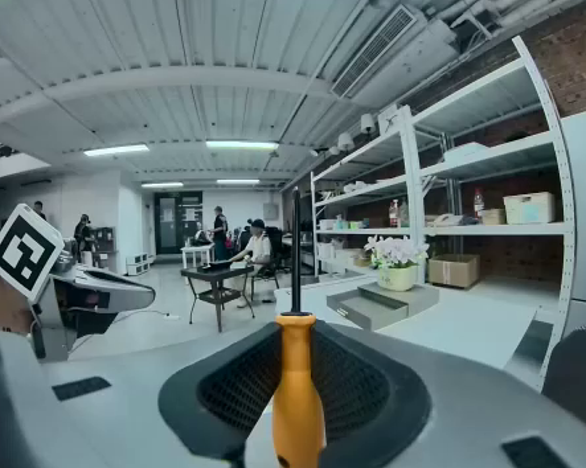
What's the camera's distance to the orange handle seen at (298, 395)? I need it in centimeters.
~9.5 cm
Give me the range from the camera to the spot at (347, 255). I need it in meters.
~2.417 m
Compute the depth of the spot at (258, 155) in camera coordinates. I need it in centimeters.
~462.4 cm
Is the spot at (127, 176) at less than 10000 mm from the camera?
yes
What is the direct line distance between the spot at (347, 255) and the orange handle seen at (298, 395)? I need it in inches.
~95.4 in
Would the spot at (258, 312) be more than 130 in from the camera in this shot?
no
